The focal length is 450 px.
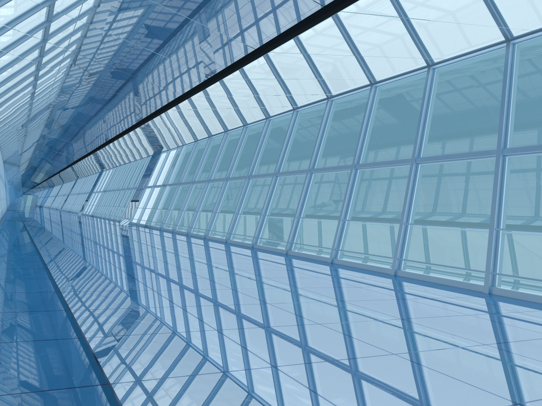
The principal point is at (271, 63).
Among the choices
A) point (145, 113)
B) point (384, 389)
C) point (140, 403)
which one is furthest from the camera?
point (145, 113)

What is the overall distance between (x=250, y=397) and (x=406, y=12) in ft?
16.9

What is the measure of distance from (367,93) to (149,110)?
4132 centimetres

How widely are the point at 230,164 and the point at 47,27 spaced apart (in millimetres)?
10730

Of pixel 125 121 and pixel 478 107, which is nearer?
pixel 125 121

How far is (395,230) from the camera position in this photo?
1853 inches

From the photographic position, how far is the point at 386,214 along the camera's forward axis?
46971 mm

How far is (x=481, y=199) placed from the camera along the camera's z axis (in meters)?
53.2

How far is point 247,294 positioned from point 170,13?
13.7ft

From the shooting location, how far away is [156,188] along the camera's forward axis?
24717mm

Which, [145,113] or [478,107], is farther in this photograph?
[478,107]

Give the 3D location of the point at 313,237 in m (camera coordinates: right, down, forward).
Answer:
(3.74, 15.45, 39.85)

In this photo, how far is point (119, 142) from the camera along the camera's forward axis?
66.2ft

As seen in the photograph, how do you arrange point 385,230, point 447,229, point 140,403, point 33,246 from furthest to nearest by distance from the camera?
point 447,229, point 385,230, point 33,246, point 140,403

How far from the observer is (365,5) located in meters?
5.87

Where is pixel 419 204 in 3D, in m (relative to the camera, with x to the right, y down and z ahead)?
(16.48, 15.71, 49.76)

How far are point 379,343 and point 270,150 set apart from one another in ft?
122

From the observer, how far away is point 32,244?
995 cm

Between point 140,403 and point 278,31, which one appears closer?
point 140,403

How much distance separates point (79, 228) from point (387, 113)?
39597 millimetres

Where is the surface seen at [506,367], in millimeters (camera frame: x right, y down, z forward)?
(1653, 2131, 3142)

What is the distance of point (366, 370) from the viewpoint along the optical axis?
2871mm

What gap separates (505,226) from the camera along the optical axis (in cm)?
5290
